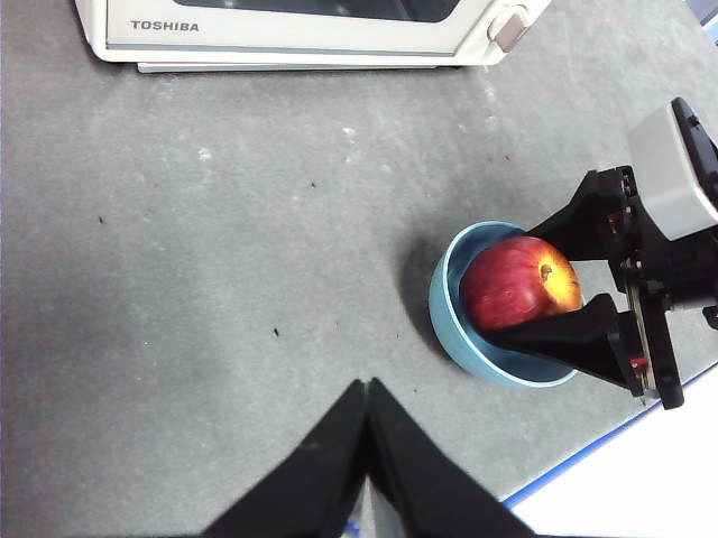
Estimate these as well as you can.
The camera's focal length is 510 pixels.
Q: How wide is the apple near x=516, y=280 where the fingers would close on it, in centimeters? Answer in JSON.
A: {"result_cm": 7.6}
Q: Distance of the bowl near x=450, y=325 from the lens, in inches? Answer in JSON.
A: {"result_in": 13.2}
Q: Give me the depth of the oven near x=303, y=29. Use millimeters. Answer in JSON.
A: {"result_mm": 372}
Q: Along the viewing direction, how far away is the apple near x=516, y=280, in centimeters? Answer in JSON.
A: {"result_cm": 33.1}
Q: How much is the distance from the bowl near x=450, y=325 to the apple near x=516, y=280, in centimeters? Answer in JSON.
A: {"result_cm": 5.2}
